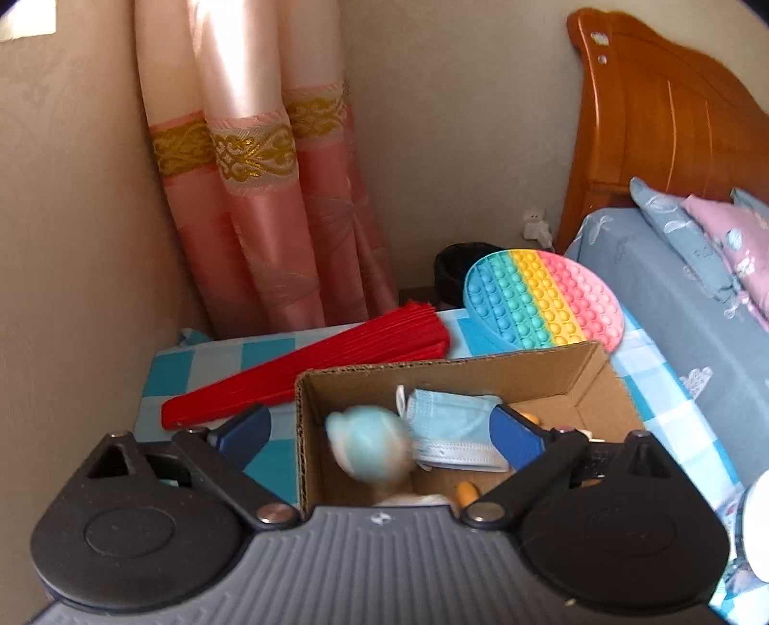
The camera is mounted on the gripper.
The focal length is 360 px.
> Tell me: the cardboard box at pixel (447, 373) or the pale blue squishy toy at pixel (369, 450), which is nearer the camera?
the pale blue squishy toy
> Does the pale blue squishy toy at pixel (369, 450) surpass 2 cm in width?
yes
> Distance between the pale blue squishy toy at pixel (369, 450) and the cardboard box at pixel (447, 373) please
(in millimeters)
78 mm
